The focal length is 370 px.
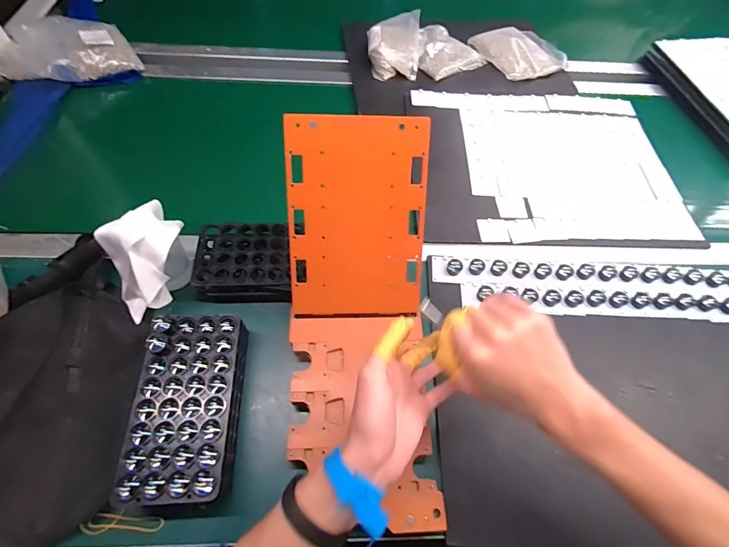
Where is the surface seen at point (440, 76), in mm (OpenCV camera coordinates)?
(161, -415, 774)

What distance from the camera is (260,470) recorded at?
419mm

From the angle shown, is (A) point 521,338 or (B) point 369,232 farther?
(B) point 369,232

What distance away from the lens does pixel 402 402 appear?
338 millimetres

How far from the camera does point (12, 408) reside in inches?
15.95

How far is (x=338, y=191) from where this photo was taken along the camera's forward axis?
1.383 feet

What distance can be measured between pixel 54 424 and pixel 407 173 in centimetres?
49.8

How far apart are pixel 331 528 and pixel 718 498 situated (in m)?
0.29

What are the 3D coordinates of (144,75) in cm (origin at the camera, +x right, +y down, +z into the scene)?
(-45.6, -40.9, 75.8)

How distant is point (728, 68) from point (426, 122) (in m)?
0.92

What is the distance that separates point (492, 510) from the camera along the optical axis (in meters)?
0.39

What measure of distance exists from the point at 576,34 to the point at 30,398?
1.94 metres

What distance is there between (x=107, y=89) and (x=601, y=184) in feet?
3.21

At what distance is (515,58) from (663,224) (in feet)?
1.51

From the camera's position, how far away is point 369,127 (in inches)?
15.78

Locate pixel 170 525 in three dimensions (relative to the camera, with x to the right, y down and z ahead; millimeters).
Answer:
(-204, 264, 385)

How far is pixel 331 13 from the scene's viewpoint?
1831 mm

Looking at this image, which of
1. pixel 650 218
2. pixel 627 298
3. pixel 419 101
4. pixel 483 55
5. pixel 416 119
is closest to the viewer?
pixel 416 119

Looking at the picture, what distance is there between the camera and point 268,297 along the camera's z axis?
0.51 meters

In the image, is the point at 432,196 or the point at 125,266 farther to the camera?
the point at 432,196

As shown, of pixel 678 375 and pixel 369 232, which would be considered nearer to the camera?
pixel 369 232

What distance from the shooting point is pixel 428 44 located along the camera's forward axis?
80.9cm

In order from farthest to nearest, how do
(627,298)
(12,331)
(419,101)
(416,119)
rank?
1. (419,101)
2. (627,298)
3. (12,331)
4. (416,119)
